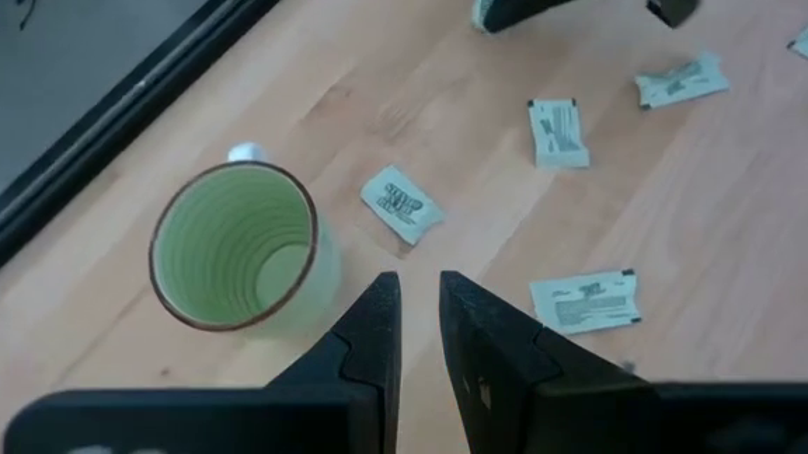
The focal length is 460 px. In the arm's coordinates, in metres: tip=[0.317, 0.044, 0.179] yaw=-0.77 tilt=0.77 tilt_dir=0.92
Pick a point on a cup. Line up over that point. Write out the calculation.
Cup: pixel (246, 252)
Where the gripper would land: (425, 358)
Gap right in the image ≈ -0.113 m
Gap up in the image ≈ 0.065 m
Image right, in the arm's axes = (cos(yaw), sin(yaw)) = (cos(-0.77), sin(-0.77)) = (0.718, -0.696)
Image up, in the arm's axes = (-sin(yaw), cos(yaw)) = (0.696, 0.718)
Move = gap right × image right + gap up × image up = -0.113 × (0.718, -0.696) + 0.065 × (0.696, 0.718) = (-0.036, 0.125) m
Target = tip + move = (0.317, 0.044) + (-0.036, 0.125) = (0.281, 0.169) m
Length of the move = √((-0.036)² + 0.125²) = 0.130 m
Lined up before the move (within 0.02 m)? 0.130 ≥ 0.02, so no
